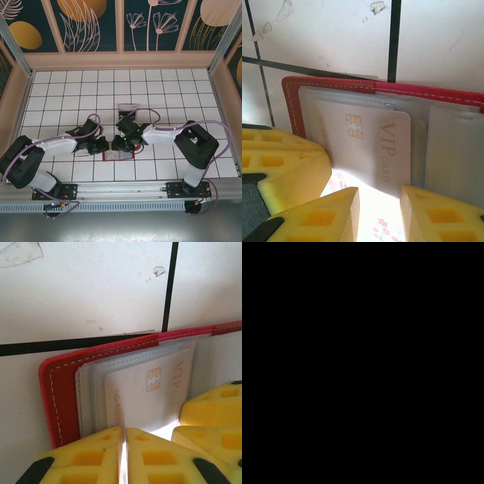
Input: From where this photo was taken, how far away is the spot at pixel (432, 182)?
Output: 81 mm.
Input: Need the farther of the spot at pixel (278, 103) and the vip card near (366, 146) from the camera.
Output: The spot at pixel (278, 103).
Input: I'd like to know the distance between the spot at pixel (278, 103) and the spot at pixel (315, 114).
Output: 48 mm.
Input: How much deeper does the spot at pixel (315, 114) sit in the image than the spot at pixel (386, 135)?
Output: 22 mm.
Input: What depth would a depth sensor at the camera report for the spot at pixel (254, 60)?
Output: 140 mm.
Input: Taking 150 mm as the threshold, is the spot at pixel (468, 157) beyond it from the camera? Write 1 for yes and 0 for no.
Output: 0
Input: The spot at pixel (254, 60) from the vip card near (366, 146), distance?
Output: 103 mm.
